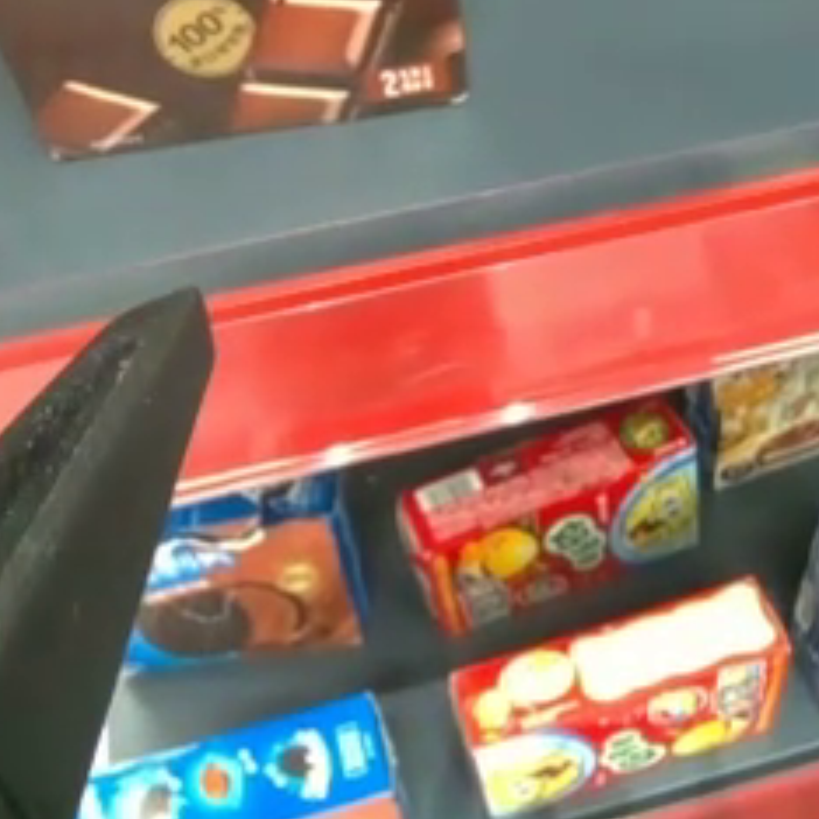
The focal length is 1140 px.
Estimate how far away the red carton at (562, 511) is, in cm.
60.4
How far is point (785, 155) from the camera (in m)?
0.26
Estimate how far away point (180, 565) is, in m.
0.57
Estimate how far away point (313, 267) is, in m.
0.25
